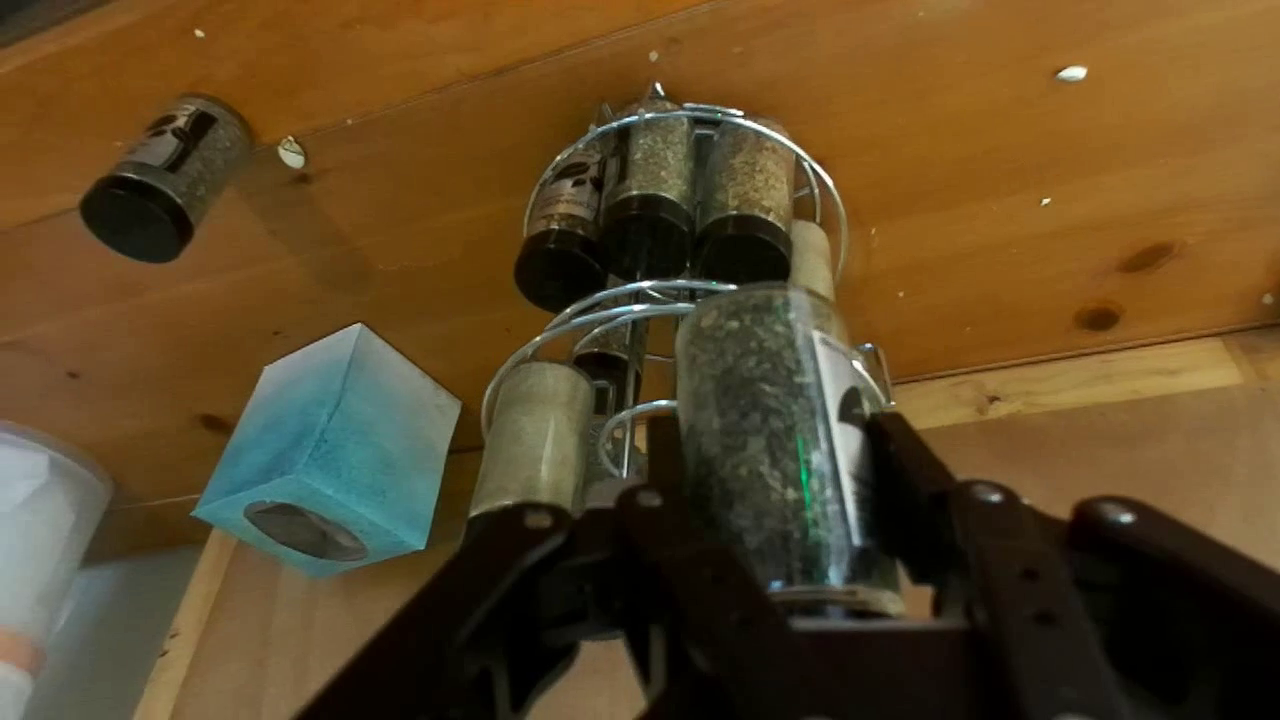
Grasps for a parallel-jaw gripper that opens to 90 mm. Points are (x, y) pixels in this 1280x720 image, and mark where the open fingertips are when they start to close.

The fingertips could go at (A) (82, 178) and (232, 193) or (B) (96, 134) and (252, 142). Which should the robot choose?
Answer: A

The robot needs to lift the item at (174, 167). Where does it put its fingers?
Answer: [[91, 145], [224, 233]]

